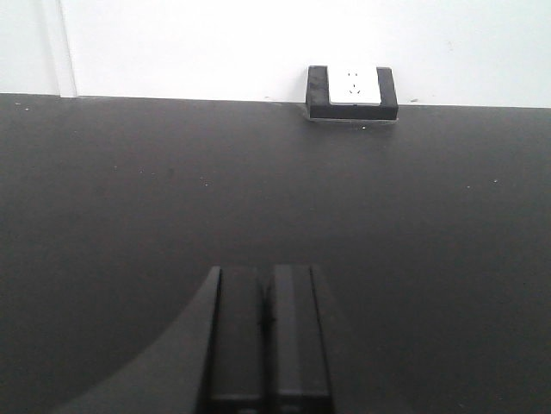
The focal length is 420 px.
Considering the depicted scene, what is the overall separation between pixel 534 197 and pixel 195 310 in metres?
0.51

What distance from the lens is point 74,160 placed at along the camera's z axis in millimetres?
531

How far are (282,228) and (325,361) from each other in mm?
335

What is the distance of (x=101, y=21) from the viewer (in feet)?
2.29

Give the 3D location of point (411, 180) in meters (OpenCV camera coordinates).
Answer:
(0.180, -0.008, 0.515)

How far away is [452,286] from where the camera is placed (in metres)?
0.35

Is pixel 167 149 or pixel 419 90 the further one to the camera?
pixel 419 90

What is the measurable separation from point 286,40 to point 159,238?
18.34 inches

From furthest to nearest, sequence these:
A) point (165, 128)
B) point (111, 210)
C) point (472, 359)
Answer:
point (165, 128) → point (111, 210) → point (472, 359)

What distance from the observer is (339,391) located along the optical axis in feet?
0.24

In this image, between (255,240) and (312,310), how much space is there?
0.30m

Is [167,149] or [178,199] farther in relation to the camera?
[167,149]

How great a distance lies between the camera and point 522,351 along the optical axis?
29.1cm

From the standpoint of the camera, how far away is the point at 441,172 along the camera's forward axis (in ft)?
1.77

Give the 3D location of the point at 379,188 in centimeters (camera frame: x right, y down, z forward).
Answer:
(13.6, 0.1, 49.6)

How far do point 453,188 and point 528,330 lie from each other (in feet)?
0.73

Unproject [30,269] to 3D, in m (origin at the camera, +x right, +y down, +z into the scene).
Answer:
(-0.190, 0.067, 0.351)

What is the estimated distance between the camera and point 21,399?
0.25 m

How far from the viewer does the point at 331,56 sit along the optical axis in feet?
2.43

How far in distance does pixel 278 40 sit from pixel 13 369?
61.2 centimetres

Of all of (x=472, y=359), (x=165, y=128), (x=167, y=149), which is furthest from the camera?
(x=165, y=128)

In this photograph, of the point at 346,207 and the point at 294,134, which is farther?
the point at 294,134

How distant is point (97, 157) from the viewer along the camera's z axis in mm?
541
